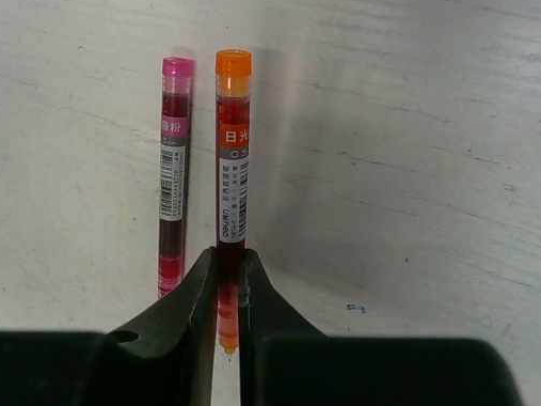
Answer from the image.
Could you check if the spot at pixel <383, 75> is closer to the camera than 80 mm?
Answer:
No
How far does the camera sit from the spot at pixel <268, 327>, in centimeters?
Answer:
About 8.1 cm
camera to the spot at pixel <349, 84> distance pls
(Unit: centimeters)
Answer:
About 12.7 cm
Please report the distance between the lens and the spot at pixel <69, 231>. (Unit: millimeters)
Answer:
About 193 mm
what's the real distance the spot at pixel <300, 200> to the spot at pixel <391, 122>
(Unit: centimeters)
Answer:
About 4.0 cm
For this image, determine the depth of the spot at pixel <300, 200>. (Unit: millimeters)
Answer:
About 146 mm
